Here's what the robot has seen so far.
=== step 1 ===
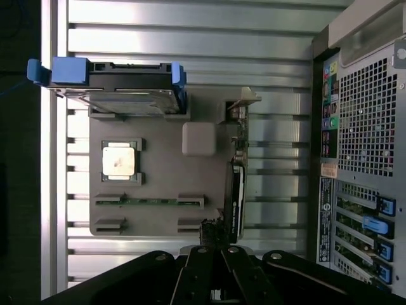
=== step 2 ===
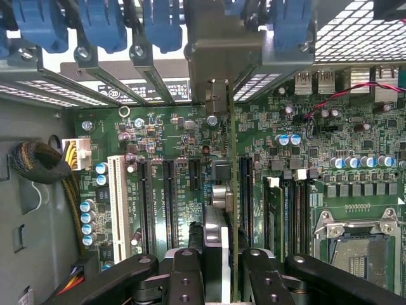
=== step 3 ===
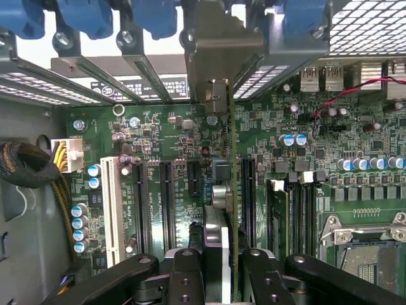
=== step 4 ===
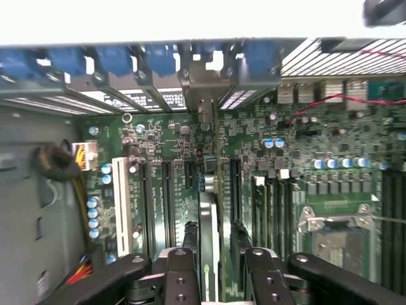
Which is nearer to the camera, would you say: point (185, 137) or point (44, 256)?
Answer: point (44, 256)
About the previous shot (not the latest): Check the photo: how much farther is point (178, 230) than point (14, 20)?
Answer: about 12.5 centimeters
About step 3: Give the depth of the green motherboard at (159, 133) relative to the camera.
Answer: about 18.9 centimeters
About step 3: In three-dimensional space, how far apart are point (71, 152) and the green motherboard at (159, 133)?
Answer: about 6.2 centimeters
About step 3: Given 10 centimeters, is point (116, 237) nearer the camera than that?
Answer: no
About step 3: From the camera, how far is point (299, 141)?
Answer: about 18.4 centimeters
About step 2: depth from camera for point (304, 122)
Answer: about 19.5 centimeters
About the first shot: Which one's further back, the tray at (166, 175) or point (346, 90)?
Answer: the tray at (166, 175)
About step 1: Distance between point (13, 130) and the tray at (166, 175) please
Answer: about 117.8 centimeters
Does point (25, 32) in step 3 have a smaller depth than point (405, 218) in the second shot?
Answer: yes
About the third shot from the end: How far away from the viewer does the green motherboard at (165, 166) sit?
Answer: about 19.9 centimeters
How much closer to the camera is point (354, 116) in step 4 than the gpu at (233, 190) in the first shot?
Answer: 5.0 centimeters
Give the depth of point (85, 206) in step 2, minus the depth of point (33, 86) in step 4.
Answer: 7.9 centimeters
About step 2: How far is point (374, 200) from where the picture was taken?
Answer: about 20.9 centimeters
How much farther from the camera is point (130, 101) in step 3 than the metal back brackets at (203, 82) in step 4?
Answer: 5.9 centimeters
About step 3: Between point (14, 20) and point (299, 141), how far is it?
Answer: about 17.1 centimeters
